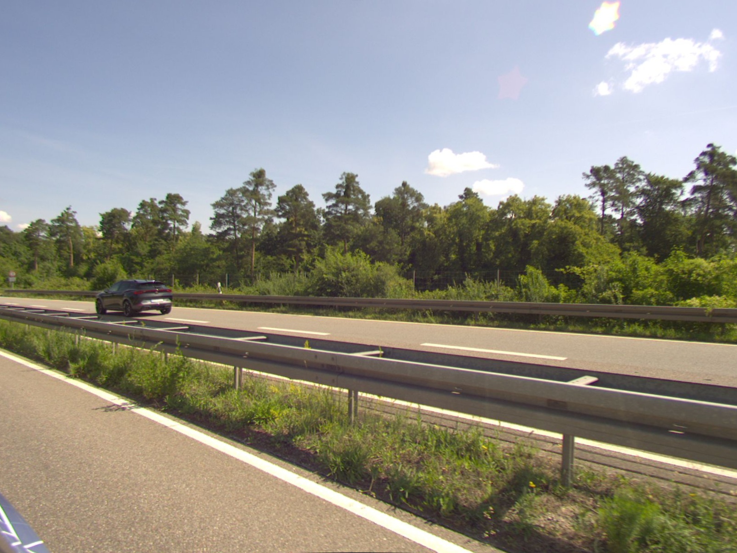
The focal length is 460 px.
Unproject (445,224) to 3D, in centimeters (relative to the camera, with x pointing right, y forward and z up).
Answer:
(1018, 6124, 668)

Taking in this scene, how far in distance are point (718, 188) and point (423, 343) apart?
234 feet

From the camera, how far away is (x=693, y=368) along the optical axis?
268 inches

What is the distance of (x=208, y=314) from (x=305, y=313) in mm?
4807

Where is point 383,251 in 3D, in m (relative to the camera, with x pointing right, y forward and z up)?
(2.08, 62.80, 3.30)

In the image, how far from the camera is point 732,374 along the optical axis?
651cm

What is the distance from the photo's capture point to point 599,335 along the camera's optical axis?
429 inches

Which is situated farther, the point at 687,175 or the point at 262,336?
the point at 687,175

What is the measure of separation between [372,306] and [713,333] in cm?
965

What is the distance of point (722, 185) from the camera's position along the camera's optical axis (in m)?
62.8

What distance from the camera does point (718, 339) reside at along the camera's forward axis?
980cm

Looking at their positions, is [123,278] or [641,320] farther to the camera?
[123,278]

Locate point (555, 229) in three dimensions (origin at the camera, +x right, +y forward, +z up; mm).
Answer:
(21913, 54387, 5363)

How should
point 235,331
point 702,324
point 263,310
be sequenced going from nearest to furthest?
point 702,324 → point 235,331 → point 263,310

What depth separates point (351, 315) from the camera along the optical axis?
16841mm

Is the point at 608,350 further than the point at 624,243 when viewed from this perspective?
No

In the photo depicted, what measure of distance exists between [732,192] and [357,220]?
51207 millimetres

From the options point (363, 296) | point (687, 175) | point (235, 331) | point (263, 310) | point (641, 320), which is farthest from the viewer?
point (687, 175)

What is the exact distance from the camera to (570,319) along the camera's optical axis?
12.7 meters

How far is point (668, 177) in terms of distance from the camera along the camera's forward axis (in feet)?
237

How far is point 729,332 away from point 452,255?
54384 millimetres

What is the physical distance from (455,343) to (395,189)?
195 ft

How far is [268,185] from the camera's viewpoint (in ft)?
253
